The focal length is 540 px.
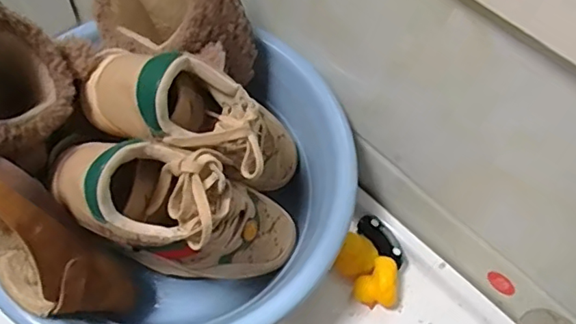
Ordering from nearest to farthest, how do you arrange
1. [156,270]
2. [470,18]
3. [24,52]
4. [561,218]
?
[470,18]
[24,52]
[561,218]
[156,270]

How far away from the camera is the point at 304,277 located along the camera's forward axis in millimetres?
455

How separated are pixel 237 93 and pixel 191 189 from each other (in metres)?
0.088

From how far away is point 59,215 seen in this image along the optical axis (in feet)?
1.384

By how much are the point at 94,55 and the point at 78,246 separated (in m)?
0.154

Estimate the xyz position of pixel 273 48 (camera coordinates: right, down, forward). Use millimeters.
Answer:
(-15, -116, 555)

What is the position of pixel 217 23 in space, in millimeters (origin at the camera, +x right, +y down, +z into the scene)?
(-61, -120, 469)

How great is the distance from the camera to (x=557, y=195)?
0.499 metres

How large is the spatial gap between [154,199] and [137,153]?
5.0cm

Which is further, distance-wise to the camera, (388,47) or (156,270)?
(156,270)

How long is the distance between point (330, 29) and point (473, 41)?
0.486 feet

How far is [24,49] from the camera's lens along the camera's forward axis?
1.338 ft

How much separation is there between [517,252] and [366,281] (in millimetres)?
150

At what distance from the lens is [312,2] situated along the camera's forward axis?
48.8 centimetres

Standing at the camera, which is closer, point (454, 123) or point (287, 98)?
point (454, 123)

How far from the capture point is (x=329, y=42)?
1.645 feet

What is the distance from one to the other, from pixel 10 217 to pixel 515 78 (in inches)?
14.20

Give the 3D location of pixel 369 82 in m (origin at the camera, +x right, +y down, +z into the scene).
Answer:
(0.075, -0.074, 0.502)

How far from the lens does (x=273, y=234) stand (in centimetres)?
51.7

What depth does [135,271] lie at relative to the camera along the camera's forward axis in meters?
0.546

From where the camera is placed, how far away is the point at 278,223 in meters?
0.521

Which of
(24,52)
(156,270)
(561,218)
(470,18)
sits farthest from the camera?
(156,270)

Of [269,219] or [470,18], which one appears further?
[269,219]
